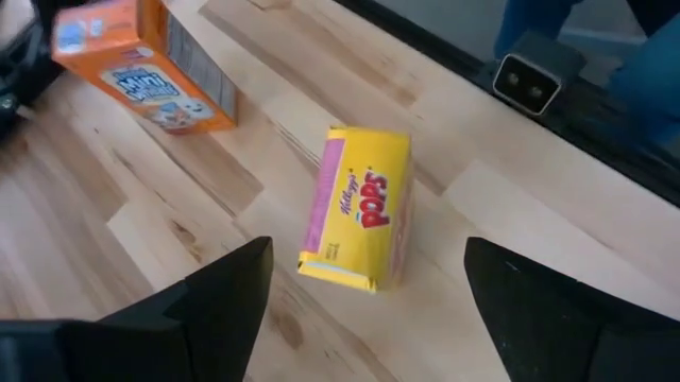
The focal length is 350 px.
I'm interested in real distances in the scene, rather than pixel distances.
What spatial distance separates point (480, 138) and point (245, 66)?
23.8cm

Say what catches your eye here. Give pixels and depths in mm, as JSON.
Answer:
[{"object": "yellow cereal box", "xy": [357, 206], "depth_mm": 152}]

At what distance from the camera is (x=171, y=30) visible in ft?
0.798

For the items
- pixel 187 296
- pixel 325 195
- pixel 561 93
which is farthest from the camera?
pixel 561 93

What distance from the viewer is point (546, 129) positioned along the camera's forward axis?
269 mm

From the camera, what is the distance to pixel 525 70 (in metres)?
0.237

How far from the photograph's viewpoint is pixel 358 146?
162 mm

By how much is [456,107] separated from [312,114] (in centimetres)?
12.6

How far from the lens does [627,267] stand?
23.3cm

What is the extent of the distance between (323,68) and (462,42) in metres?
0.128

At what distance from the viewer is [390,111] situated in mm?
302

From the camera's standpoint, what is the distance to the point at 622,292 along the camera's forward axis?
229 mm

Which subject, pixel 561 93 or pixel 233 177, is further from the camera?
pixel 233 177

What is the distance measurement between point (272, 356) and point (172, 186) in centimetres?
18.3

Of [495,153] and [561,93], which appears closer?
[561,93]

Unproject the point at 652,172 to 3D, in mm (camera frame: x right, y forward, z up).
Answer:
(223, 244, 16)

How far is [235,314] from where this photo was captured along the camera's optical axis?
78mm

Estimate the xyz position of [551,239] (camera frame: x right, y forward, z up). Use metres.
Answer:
(0.152, 0.247, -0.033)
